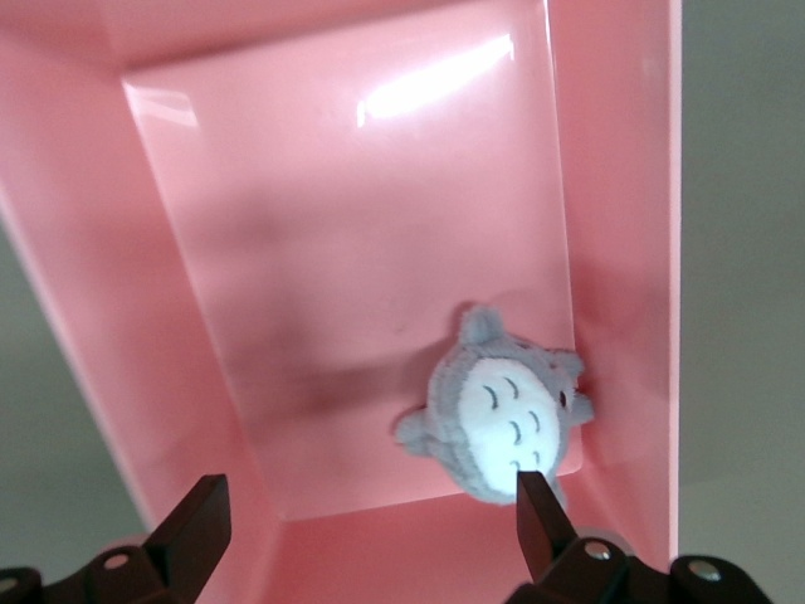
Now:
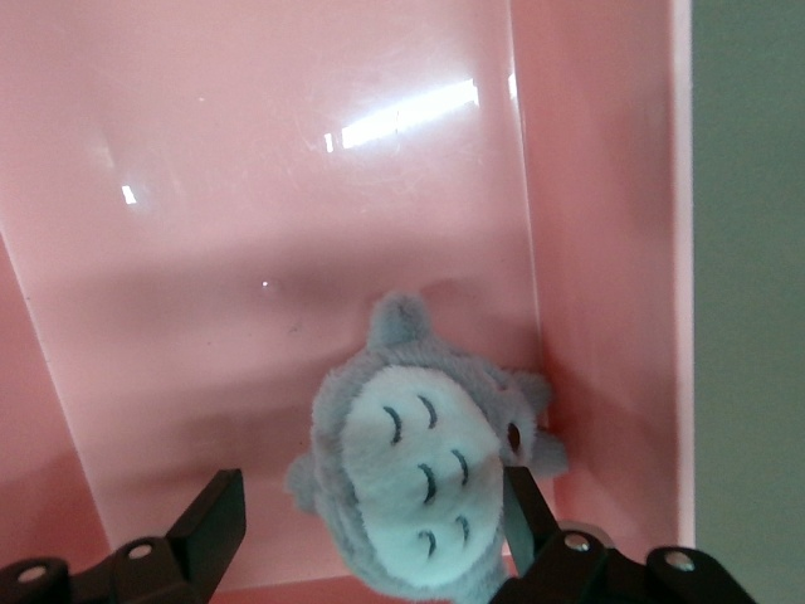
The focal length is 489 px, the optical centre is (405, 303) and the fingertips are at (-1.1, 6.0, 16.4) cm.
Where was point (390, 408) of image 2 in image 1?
[488, 387]
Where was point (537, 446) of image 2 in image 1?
[575, 403]
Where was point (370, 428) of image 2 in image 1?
[478, 400]
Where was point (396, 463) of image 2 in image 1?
[497, 421]
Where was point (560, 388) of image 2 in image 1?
[588, 362]
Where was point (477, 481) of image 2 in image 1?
[544, 429]
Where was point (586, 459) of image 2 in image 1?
[606, 409]
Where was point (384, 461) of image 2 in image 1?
[489, 420]
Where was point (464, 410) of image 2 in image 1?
[534, 386]
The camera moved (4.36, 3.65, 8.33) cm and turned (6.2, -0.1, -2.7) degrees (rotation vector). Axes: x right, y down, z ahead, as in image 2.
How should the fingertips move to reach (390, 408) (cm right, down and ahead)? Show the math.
In image 1: (488, 387)
Lens distortion: small
Corrected for the turn = (488, 387) rotated by (-6.2, 0.1, 2.7) degrees = (486, 447)
Shift in x = 486 − 390 = 96 px
Pixels from centre = 486 − 405 = 81 px
Depth = (focal length × move right − pixels from centre × move ahead) ÷ shift = (489 × 4.36 − 81 × 8.33) ÷ 96 = (2132.04 − 674.73) ÷ 96 = 1457.31 ÷ 96 = 15.2 cm
Right of the camera = (x − centre x) × depth ÷ focal length = (390 − 405) × 15.2 ÷ 489 = -0.5 cm
Down from the camera = (y − centre y) × depth ÷ focal length = (408 − 303) × 15.2 ÷ 489 = 3.3 cm
From the fingertips = (right, down, depth) − fingertips = (-0.5, 3.3, 15.2) − (-1.1, 6.0, 16.4) = (0.6, -2.7, -1.2) cm
Would closing now pinch that exact spot? no
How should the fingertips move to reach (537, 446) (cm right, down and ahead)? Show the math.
In image 1: (575, 403)
Lens distortion: small
Corrected for the turn = (575, 403) rotated by (-6.2, 0.1, 2.7) degrees = (575, 468)
Shift in x = 575 − 537 = 38 px
Pixels from centre = 575 − 405 = 170 px
Depth = (focal length × move right − pixels from centre × move ahead) ÷ shift = (489 × 4.36 − 170 × 8.33) ÷ 38 = (2132.04 − 1416.1) ÷ 38 = 715.94 ÷ 38 = 18.8 cm
Right of the camera = (x − centre x) × depth ÷ focal length = (537 − 405) × 18.8 ÷ 489 = 5.1 cm
Down from the camera = (y − centre y) × depth ÷ focal length = (446 − 303) × 18.8 ÷ 489 = 5.5 cm
From the fingertips = (right, down, depth) − fingertips = (5.1, 5.5, 18.8) − (-1.1, 6.0, 16.4) = (6.2, -0.5, 2.4) cm
Would closing now pinch that exact spot? no
